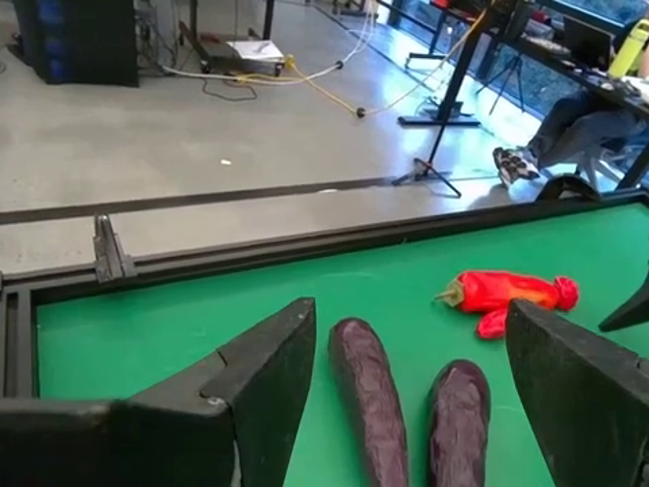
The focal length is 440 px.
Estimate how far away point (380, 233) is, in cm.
45.6
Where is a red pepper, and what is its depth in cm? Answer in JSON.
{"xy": [483, 291], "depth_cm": 39.9}
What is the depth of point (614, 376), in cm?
6.5
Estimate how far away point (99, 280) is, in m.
0.321
